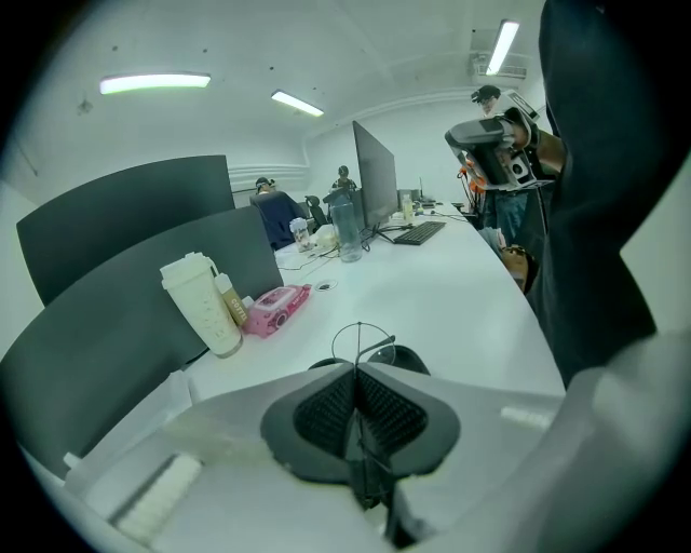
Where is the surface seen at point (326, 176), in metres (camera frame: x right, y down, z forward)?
(-0.527, -2.431, 3.378)

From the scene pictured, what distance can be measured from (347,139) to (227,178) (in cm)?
362.0

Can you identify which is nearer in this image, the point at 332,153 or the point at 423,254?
the point at 423,254

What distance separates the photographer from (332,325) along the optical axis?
309 millimetres

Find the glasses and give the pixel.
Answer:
[400,358]

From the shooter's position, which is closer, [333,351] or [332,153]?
[333,351]

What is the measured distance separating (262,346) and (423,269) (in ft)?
1.446

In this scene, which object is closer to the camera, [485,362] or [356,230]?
[485,362]

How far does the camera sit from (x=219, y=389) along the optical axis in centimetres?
20.0

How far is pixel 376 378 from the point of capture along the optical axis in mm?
84

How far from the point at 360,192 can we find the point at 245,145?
3496mm

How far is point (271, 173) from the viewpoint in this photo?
9.381 feet

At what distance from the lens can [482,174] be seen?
0.177 metres

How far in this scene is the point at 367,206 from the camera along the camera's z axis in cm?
54.2

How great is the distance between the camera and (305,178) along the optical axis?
11.796ft

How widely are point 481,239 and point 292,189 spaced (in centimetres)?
398.0

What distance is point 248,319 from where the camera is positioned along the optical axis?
313mm

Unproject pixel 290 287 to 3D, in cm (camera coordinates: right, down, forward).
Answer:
(-15.2, 1.8, 40.8)
